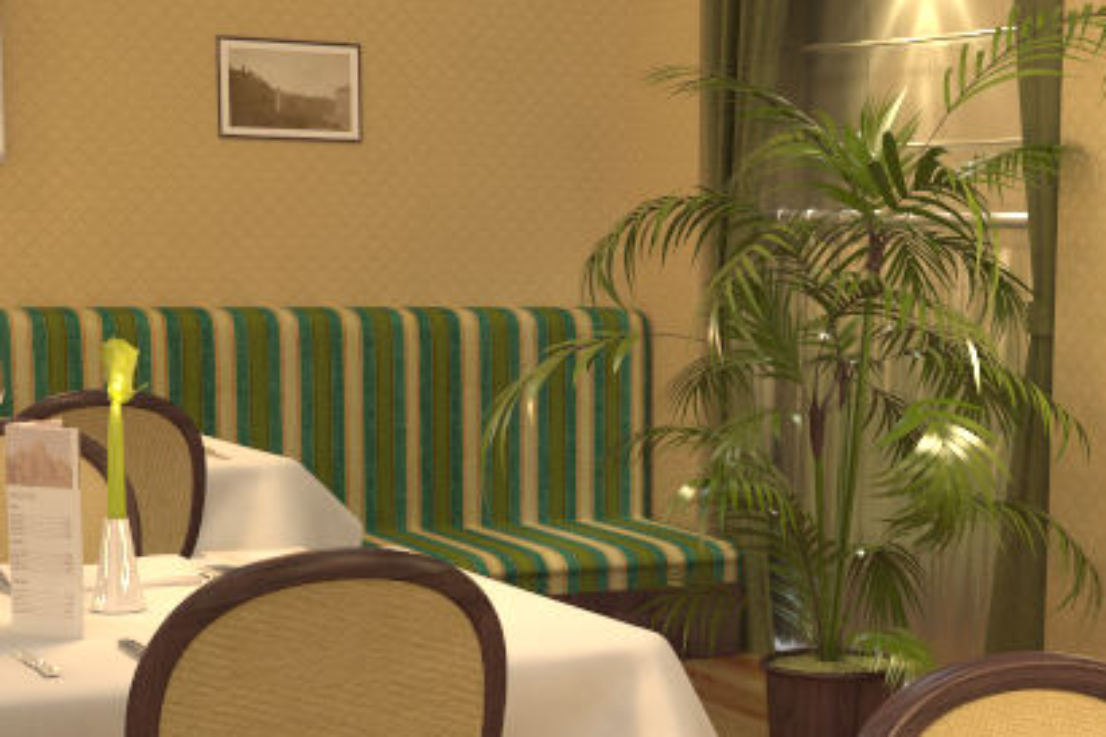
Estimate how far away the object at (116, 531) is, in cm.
335.3
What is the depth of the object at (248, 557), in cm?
373.8
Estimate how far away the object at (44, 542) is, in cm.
314.5
